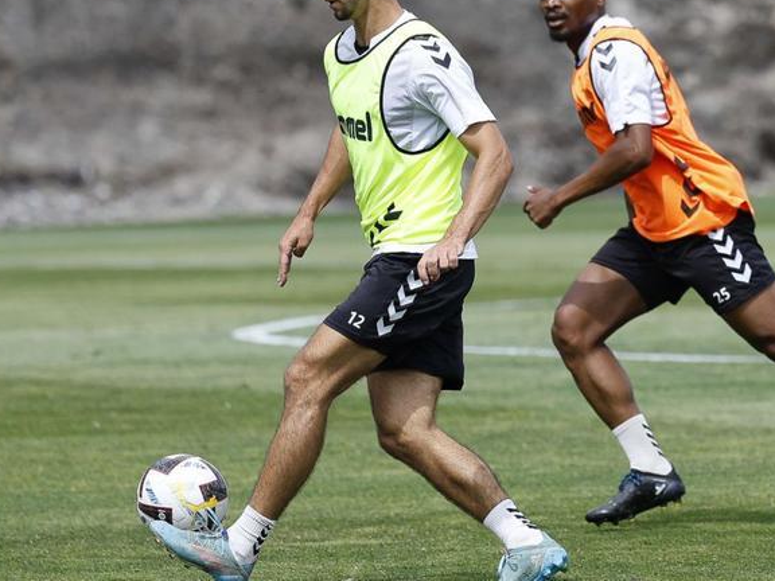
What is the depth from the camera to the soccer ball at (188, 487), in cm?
1535.2
